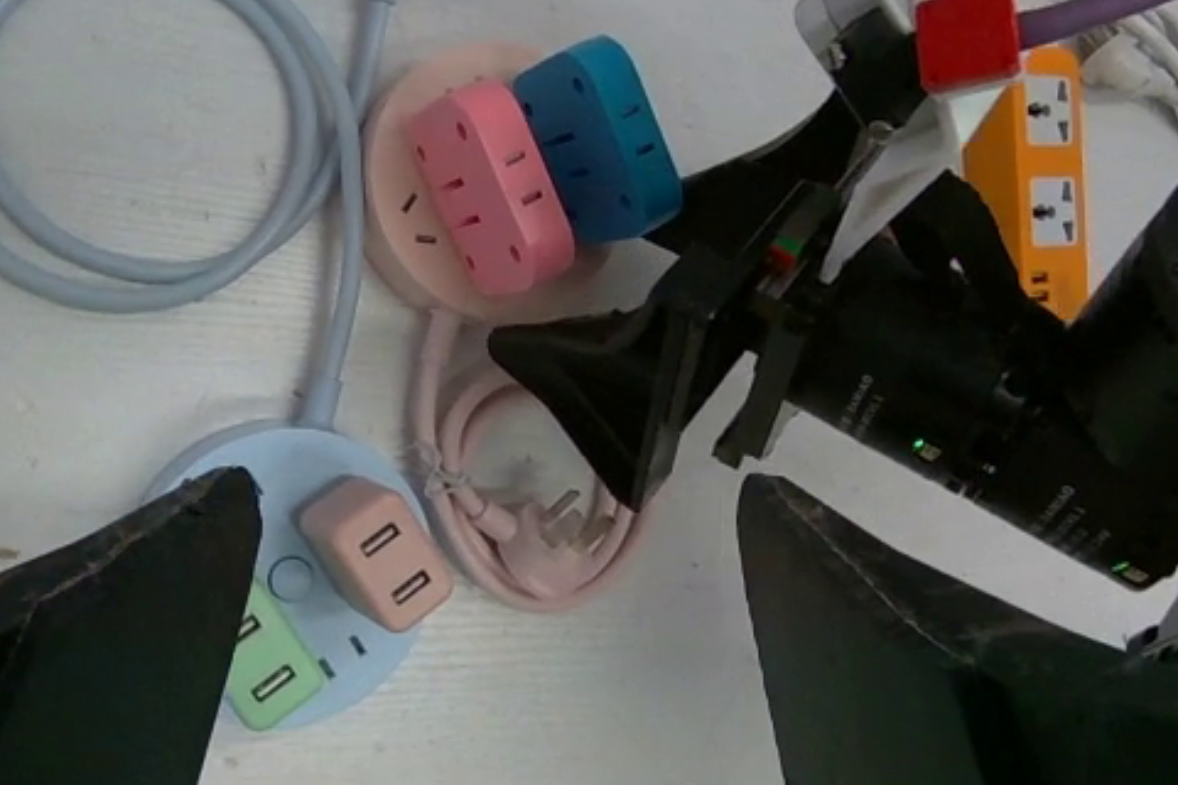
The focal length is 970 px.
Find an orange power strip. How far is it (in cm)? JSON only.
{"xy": [1024, 155], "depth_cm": 46.5}
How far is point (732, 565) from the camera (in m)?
0.43
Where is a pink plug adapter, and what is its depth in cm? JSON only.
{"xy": [479, 158], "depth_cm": 28.7}
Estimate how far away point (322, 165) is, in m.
0.34
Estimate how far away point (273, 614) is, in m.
0.28
